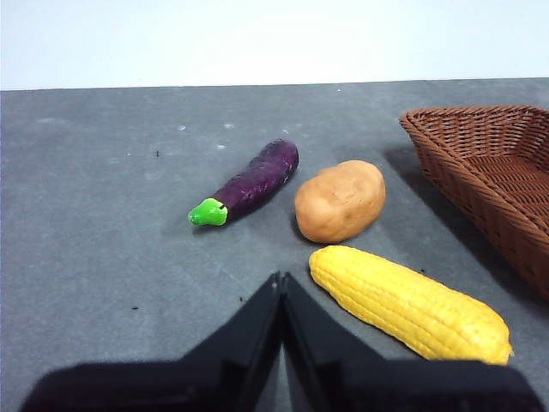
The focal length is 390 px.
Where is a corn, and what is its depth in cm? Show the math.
Location: (407, 302)
Edge pixels: (309, 263), (509, 355)
Span in pixels = sqrt((509 - 309)**2 + (355 - 263)**2) = 220 px
Physical span ~ 13.2 cm
Depth = focal length * physical span / span in pixels = 390 * 13.2 / 220 = 23.4 cm
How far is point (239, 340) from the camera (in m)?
0.086
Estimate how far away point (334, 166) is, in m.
0.341
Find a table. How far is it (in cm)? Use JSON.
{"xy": [104, 240], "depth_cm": 33.1}
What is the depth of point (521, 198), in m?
0.396
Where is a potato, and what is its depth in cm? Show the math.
Location: (340, 199)
Edge pixels: (328, 166), (352, 236)
Span in pixels = sqrt((352 - 328)**2 + (236 - 166)**2) = 74 px
Physical span ~ 6.3 cm
Depth = focal length * physical span / span in pixels = 390 * 6.3 / 74 = 33.2 cm
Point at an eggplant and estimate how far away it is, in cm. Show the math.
Location: (250, 182)
Edge pixels: (235, 175), (260, 204)
Span in pixels = sqrt((260 - 235)**2 + (204 - 175)**2) = 38 px
Physical span ~ 3.7 cm
Depth = focal length * physical span / span in pixels = 390 * 3.7 / 38 = 38.0 cm
